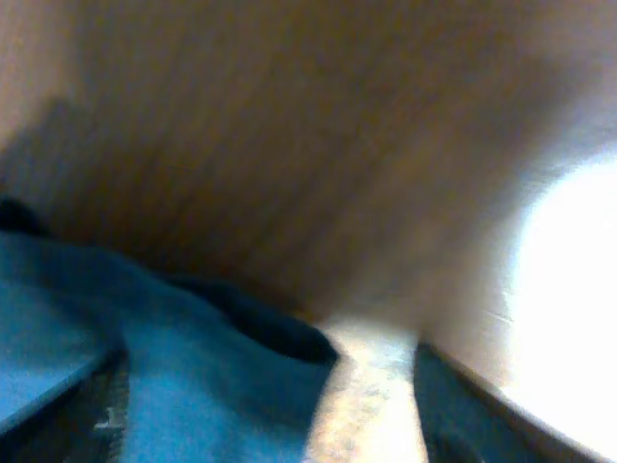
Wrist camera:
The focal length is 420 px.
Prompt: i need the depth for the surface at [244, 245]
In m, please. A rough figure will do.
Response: 0.09m

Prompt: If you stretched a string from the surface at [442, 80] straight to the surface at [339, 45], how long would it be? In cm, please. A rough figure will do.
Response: 2cm

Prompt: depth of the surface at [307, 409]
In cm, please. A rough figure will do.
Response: 9cm

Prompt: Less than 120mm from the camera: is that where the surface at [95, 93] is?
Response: yes

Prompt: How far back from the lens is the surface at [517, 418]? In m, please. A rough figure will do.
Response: 0.07m

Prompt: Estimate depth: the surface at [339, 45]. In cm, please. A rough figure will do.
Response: 7cm

